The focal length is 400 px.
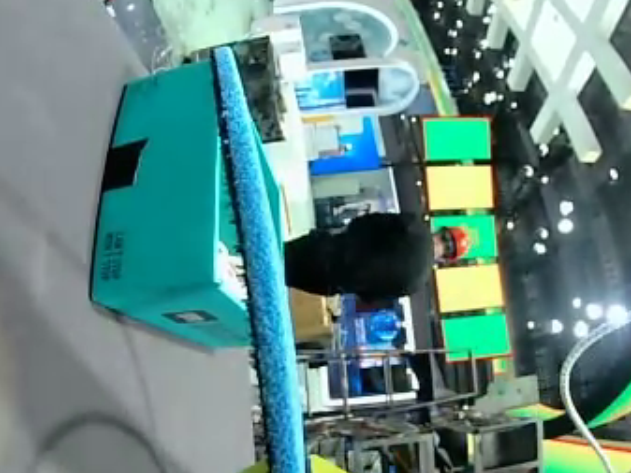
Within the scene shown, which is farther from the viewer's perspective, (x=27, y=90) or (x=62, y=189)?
(x=62, y=189)

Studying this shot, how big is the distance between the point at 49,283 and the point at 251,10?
6.145 meters

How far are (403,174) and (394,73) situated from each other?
215.1cm

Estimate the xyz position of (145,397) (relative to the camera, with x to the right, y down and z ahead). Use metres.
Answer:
(-0.207, 0.186, 0.417)

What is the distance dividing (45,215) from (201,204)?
150mm

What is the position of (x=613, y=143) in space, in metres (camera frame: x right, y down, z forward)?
(4.304, -1.630, 4.525)

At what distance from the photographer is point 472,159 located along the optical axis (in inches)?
295.31

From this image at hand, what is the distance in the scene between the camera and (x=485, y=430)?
1.955 m

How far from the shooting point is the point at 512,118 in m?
7.009

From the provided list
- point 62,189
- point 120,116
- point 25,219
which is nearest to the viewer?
point 25,219

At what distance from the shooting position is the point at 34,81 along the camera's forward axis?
281 mm

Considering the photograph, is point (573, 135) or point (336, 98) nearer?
point (573, 135)

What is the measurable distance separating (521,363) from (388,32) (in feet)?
20.598

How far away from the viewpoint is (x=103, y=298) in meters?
0.353

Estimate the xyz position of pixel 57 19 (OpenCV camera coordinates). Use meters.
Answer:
(-0.262, -0.246, 0.305)

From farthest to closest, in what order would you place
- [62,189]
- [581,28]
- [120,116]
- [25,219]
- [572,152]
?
[572,152] → [581,28] → [120,116] → [62,189] → [25,219]

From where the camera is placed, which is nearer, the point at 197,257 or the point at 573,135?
the point at 197,257

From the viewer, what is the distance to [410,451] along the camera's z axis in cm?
206.3

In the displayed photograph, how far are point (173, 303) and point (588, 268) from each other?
259.92 inches

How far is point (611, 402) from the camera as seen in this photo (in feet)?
13.115

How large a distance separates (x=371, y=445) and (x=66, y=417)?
7.248 feet

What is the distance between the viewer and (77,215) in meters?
0.347

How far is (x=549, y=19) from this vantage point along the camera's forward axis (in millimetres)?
5020
